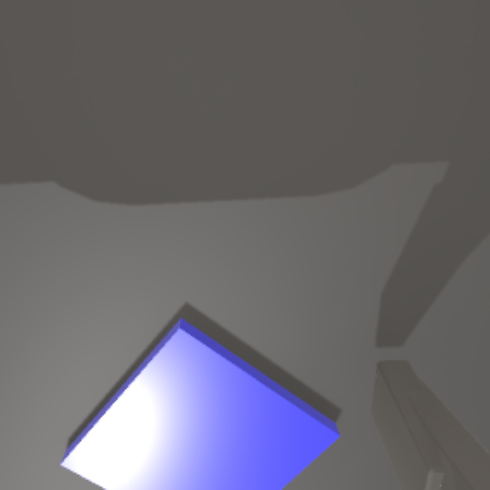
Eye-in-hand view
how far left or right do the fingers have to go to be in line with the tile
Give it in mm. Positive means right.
13
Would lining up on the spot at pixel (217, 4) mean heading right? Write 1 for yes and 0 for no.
1
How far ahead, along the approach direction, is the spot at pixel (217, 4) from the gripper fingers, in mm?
13
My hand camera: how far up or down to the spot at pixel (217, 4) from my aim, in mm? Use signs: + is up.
75
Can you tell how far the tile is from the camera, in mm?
114
